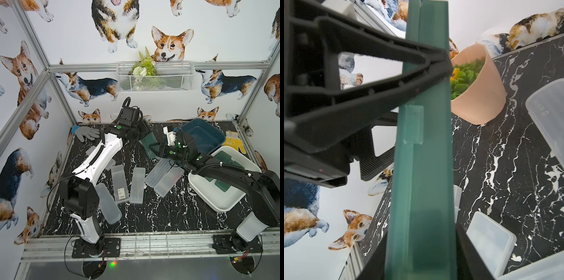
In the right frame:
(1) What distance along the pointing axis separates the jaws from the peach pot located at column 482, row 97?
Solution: About 24.1 cm
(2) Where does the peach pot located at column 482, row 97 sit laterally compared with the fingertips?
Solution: Right 10.7 cm
